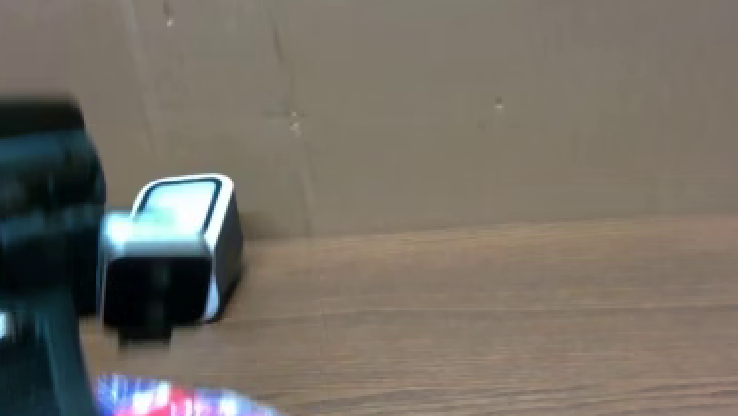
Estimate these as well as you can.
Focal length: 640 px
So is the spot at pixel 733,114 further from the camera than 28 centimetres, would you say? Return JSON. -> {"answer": true}
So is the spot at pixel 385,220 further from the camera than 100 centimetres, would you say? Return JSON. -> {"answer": false}
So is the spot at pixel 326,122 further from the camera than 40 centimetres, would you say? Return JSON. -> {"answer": true}
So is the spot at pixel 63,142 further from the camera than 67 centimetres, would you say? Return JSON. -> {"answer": false}
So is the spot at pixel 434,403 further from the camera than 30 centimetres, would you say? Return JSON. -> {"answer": true}
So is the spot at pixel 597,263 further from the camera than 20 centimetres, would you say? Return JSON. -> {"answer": true}
